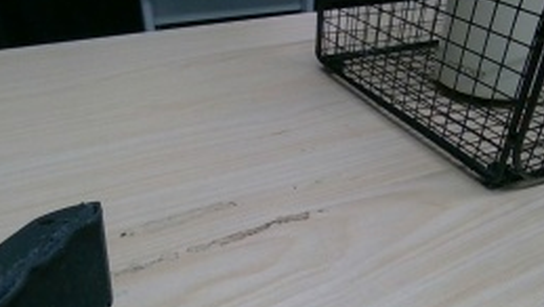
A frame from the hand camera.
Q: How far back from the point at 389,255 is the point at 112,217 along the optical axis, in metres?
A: 0.03 metres
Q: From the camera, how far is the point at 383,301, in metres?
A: 0.18 metres
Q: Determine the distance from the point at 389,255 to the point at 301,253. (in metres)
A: 0.04 metres
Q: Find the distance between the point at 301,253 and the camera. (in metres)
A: 0.20 metres
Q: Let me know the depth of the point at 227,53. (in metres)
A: 0.44 metres
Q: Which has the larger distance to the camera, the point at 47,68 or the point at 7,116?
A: The point at 47,68
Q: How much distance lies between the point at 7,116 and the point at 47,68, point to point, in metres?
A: 0.09 metres
